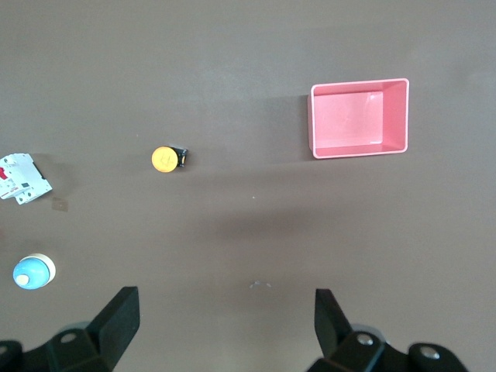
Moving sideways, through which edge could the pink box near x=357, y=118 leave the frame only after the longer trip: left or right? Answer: Left.
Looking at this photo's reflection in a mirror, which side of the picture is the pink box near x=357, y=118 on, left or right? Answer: Left.
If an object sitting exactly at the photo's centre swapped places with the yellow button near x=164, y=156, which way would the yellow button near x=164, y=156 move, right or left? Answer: Right.
